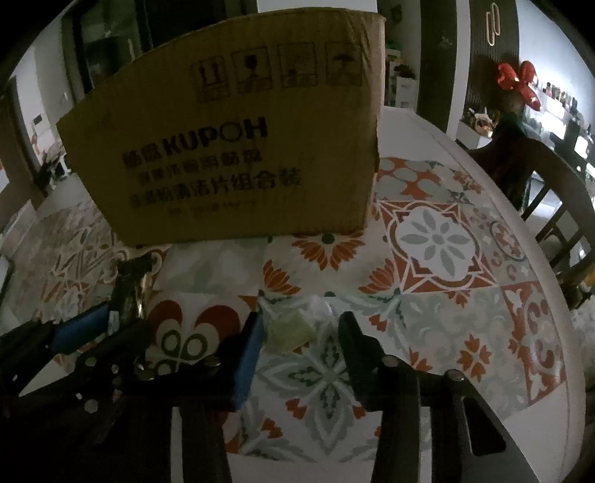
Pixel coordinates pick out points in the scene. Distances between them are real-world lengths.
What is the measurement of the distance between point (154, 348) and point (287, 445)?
102 mm

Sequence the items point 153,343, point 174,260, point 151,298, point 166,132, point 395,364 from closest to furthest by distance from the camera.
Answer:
point 395,364 < point 166,132 < point 153,343 < point 151,298 < point 174,260

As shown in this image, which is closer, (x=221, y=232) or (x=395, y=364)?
(x=395, y=364)

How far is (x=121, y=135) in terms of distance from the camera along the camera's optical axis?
9.4cm

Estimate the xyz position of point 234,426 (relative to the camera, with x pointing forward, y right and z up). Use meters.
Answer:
(0.092, -0.035, -0.089)

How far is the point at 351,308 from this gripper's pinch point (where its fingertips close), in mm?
30

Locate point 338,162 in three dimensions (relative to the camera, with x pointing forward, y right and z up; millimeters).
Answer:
(120, 21, 53)

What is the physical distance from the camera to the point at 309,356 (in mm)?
116

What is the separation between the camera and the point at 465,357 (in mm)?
101

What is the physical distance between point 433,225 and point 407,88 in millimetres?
3353

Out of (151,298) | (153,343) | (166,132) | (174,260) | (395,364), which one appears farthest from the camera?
(174,260)

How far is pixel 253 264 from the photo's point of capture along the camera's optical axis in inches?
6.27

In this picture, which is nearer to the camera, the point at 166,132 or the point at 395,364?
the point at 395,364

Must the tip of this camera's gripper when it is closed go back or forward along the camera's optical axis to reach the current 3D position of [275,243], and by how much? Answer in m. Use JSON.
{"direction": "forward", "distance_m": 0.042}

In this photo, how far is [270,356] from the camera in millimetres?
117

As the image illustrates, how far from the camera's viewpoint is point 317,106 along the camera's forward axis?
9.4 cm

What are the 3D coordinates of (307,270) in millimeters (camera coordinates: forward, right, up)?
(152, 4, -10)

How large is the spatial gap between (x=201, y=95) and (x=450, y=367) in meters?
0.198

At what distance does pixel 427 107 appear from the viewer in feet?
7.069

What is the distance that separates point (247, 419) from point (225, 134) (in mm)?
150

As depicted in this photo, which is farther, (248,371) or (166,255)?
(166,255)

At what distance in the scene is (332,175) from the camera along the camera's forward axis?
12.8 centimetres

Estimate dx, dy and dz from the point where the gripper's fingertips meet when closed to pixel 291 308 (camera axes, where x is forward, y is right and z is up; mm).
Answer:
(5, -7, 5)

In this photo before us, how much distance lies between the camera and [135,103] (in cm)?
8.1

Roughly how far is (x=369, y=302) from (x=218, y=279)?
10.2 cm

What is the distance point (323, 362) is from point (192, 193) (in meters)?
0.132

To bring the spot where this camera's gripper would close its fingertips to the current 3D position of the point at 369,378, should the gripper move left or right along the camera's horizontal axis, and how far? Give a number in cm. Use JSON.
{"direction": "right", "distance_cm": 2.3}
